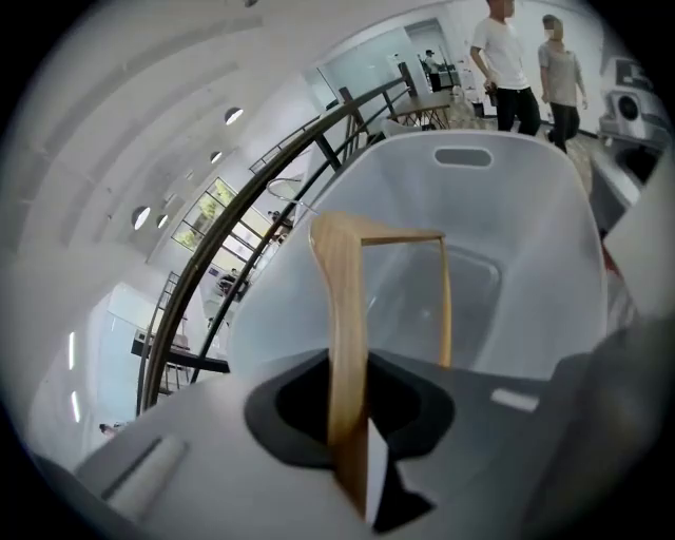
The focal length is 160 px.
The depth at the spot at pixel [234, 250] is 6.46 metres.
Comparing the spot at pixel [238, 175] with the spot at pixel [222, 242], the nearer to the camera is the spot at pixel [222, 242].
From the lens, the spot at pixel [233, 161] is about 4.95 metres away.
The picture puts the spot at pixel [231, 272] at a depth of 6.37 metres.
